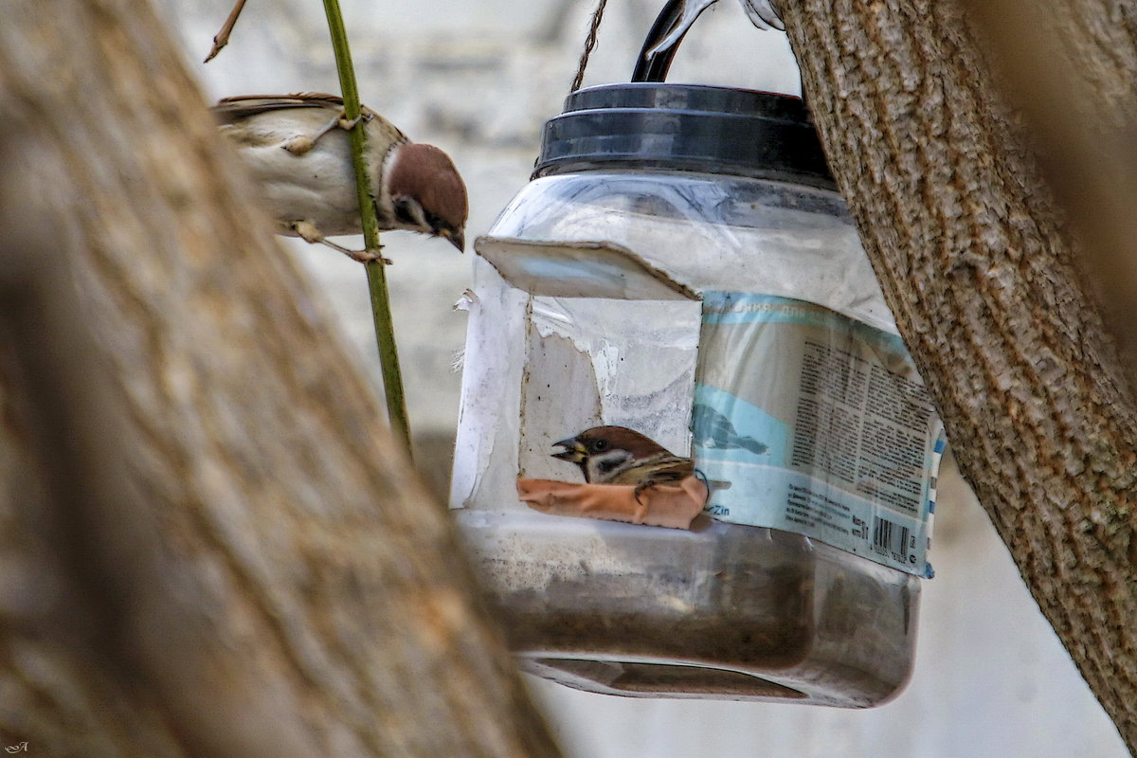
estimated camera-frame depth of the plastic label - 31.8 inches
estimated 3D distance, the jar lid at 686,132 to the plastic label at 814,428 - 5.0 inches
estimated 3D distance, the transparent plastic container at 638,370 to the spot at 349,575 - 12.4 inches
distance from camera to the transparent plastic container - 32.2 inches
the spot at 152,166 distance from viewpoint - 20.5 inches
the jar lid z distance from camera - 32.6 inches
